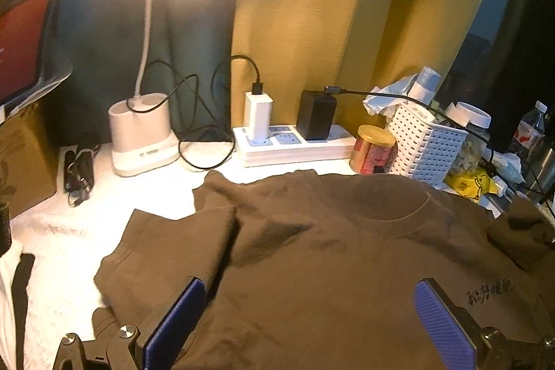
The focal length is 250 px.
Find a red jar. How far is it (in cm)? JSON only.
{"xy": [374, 149], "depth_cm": 32.2}
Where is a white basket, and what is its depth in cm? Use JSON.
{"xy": [426, 145], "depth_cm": 29.2}
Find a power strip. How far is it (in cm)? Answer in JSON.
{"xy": [289, 143], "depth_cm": 32.7}
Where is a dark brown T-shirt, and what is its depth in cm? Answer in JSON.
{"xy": [313, 285], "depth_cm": 20.5}
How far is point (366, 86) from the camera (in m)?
0.368
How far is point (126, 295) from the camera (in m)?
0.134
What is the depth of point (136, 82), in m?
0.236
